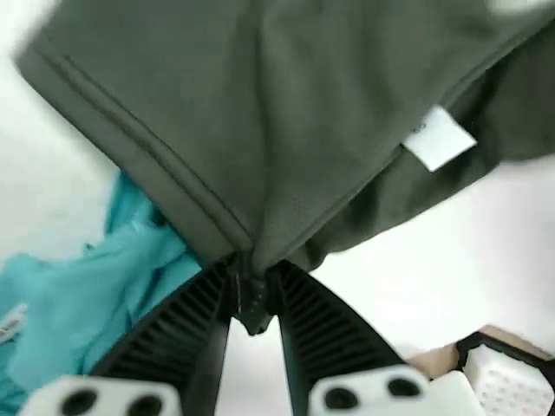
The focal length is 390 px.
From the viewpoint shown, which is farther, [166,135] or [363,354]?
[166,135]

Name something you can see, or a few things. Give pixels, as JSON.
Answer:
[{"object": "little white tag", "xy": [438, 138]}, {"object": "blue-green shirt", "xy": [69, 295]}]

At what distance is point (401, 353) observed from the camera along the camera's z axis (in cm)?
25.0

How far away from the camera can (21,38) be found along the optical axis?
0.554 ft

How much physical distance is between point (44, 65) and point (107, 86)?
28 mm

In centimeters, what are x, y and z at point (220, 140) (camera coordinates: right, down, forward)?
(-2.6, -3.0, 17.7)

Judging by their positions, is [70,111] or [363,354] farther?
[70,111]

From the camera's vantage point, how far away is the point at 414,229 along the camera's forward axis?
21.2 centimetres

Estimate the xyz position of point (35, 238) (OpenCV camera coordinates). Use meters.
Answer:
(-0.129, 0.017, 0.210)

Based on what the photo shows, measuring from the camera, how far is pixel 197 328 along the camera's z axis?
0.096 meters

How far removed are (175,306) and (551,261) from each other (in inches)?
8.56

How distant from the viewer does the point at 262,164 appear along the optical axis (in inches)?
7.03

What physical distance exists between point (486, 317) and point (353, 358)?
0.192 m

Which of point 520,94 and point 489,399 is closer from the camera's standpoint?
point 520,94

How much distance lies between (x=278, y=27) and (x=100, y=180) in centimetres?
11.4

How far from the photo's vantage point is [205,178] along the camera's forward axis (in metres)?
0.177

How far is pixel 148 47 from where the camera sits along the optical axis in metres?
0.166

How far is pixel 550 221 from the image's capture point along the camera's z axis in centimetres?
21.1
